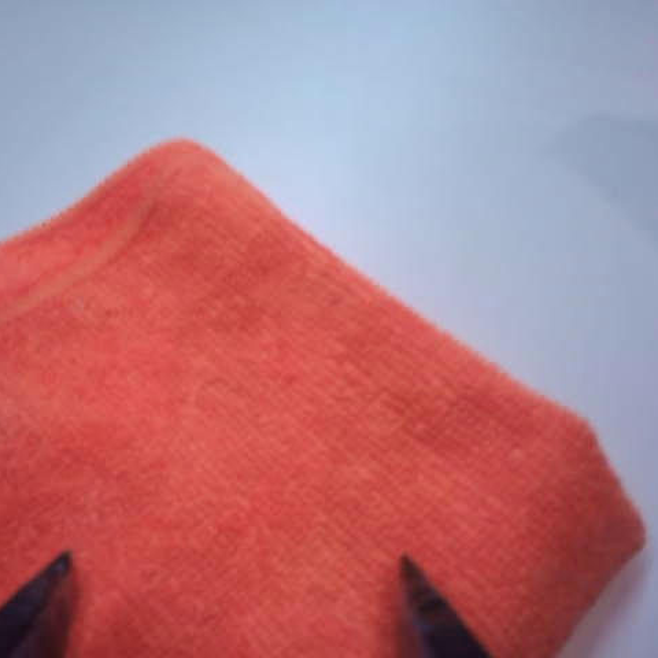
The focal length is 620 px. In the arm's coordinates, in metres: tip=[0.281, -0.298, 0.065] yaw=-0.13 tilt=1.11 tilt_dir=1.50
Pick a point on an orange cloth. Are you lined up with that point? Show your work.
Orange cloth: at (154, 384)
Spot straight below the gripper: (252, 606)
Offset right in the picture ≈ -0.027 m
Offset up in the picture ≈ 0.049 m
Picture right, in the arm's axes = (cos(yaw), sin(yaw)) = (cos(-0.13), sin(-0.13)) = (0.992, -0.130)
Picture up, in the arm's axes = (-sin(yaw), cos(yaw)) = (0.130, 0.992)
Move = offset right × picture right + offset up × picture up = -0.027 × (0.992, -0.130) + 0.049 × (0.130, 0.992) = (-0.020, 0.052) m
New position = tip + move = (0.281, -0.298) + (-0.020, 0.052) = (0.261, -0.246) m
Distance to move = √((-0.020)² + 0.052²) = 0.056 m
Lined up (within 0.02 m)? 0.056 ≥ 0.02, so no
